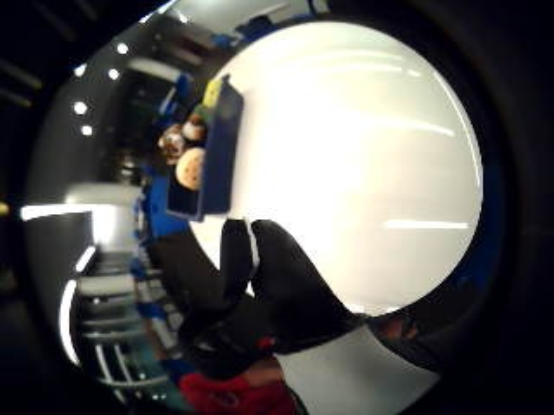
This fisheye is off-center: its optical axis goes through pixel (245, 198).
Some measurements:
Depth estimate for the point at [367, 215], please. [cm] 15.9 cm
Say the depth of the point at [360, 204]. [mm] 167 mm
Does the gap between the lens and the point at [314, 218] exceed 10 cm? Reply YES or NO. YES
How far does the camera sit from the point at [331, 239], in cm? 19.2 cm
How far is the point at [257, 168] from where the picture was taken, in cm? 29.4 cm
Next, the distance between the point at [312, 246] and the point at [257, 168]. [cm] 19.4 cm
